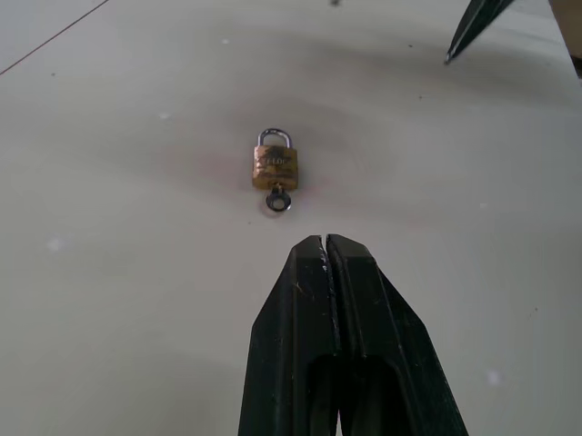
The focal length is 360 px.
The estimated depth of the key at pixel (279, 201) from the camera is 17 cm.
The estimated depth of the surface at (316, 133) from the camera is 20 cm.
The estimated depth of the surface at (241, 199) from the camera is 17 cm.
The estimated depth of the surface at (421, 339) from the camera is 6 cm.
